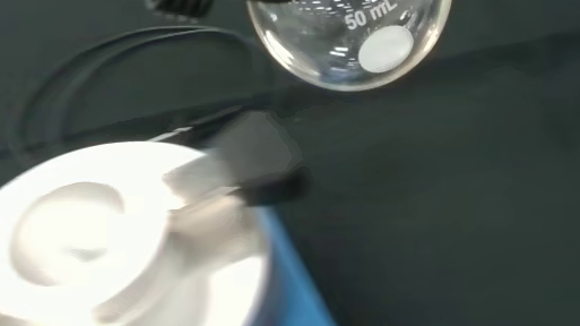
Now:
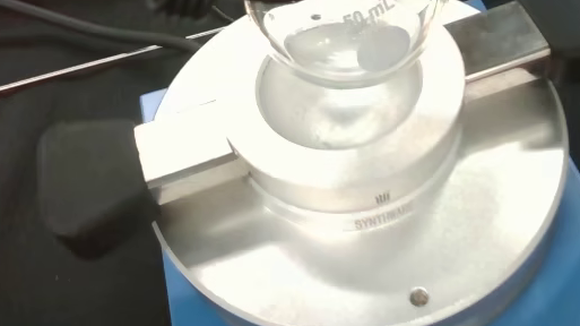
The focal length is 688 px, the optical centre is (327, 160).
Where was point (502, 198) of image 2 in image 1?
[216, 303]
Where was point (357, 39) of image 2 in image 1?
moved
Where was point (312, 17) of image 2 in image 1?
moved
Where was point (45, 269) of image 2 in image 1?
out of view
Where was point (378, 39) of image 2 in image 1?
moved
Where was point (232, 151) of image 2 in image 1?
out of view
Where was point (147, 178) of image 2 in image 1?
out of view
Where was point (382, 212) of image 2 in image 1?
out of view
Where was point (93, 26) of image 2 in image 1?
out of view
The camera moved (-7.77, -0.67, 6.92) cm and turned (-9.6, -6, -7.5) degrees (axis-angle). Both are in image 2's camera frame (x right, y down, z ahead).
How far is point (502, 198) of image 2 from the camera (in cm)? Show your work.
Same point in image 1: (216, 303)
Lens distortion: small
Without the rotation = (216, 303) rotated by (9.6, 6, 7.5) degrees = (281, 174)
Shift in x = 281 - 502 = -221 px
Pixels from centre = 281 - 327 = -46 px
Depth = (focal length · move right - pixels from centre · move ahead) / shift = (688 · (-7.77) - (-46) · 6.92) / (-221) = (-5345.76 - (-318.32)) / (-221) = -5027.44 / (-221) = 22.7 cm
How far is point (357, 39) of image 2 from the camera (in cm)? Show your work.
Same point in image 1: it moved, so can't triangulate
Depth by eye ≈ 18.0 cm
